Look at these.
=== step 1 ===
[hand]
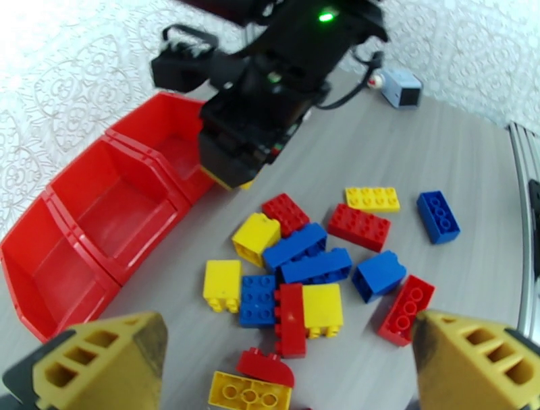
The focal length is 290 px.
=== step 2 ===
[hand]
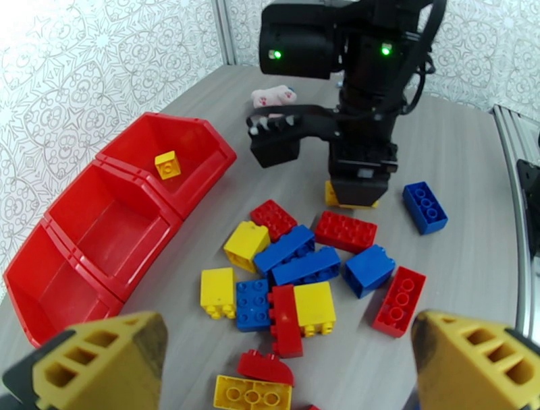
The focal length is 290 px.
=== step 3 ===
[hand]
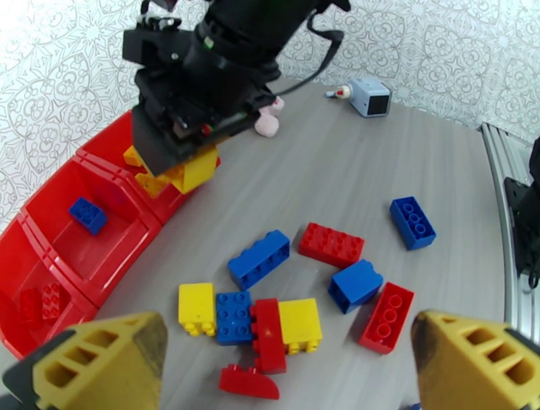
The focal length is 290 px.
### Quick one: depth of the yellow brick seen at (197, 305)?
22.5 centimetres

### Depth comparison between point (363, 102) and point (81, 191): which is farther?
point (363, 102)

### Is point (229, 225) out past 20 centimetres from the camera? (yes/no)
yes

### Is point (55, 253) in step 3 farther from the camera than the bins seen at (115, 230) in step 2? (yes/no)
no

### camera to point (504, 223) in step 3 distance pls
31.5 centimetres

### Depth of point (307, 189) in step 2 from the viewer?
36.3 centimetres

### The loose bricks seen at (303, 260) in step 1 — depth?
25.3 centimetres

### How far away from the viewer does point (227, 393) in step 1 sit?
18.6 centimetres

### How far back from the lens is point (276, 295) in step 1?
23.6 centimetres

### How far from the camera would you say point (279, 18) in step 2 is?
18.3 centimetres

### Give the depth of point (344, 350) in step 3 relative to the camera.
22.3 centimetres

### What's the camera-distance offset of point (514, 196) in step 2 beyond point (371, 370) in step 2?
10.6 centimetres

